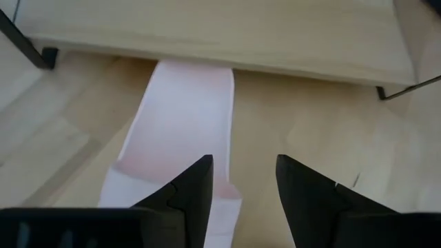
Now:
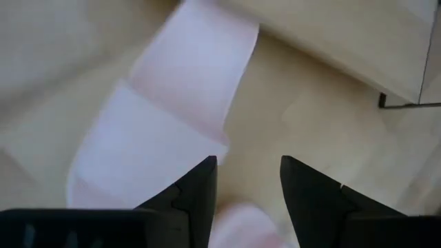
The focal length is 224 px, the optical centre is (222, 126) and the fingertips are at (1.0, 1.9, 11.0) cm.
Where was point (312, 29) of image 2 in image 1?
[281, 54]
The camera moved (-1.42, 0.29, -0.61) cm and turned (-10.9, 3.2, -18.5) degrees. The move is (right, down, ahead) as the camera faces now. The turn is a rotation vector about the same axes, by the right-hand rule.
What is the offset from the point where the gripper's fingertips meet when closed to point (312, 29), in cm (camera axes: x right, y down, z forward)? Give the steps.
Match in image 1: (281, 54)
Lens distortion: small, but the shift is too small to rely on once the turn is undone
Estimated depth ≈ 22.6 cm
Right of the camera ≈ 9.2 cm
Down from the camera ≈ -9.9 cm
Offset = (right, down, depth) - fingertips = (9.2, -9.9, 22.6) - (1.0, 1.9, 11.0) = (8.2, -11.8, 11.6) cm
Is that point where the fingertips would close? no
